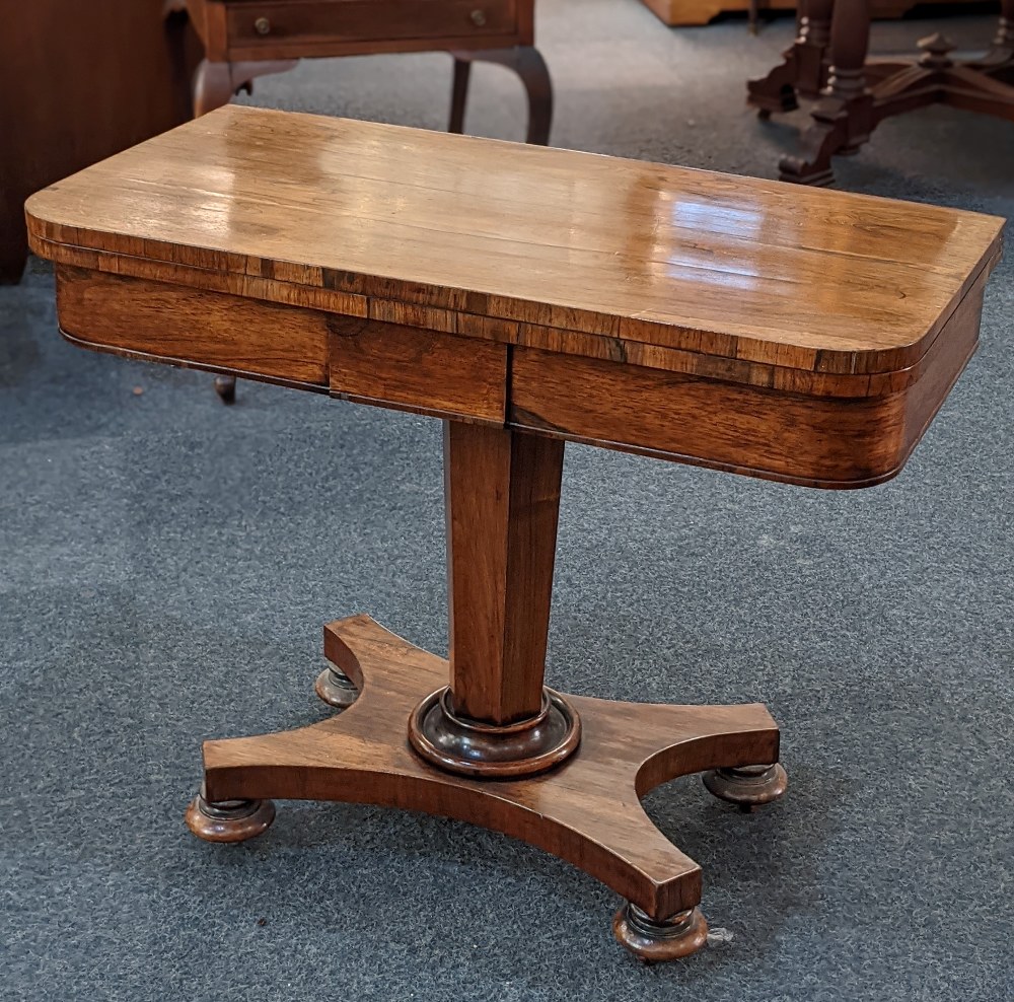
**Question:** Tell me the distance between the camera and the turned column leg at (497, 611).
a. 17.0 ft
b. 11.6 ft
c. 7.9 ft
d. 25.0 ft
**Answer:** c. 7.9 ft

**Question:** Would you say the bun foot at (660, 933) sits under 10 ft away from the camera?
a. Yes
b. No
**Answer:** a. Yes

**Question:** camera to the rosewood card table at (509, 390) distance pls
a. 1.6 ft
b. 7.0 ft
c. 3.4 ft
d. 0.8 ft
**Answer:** b. 7.0 ft

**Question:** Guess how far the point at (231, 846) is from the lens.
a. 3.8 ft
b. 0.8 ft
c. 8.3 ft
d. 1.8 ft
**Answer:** c. 8.3 ft

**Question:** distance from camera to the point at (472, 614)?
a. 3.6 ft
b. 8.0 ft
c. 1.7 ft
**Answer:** b. 8.0 ft

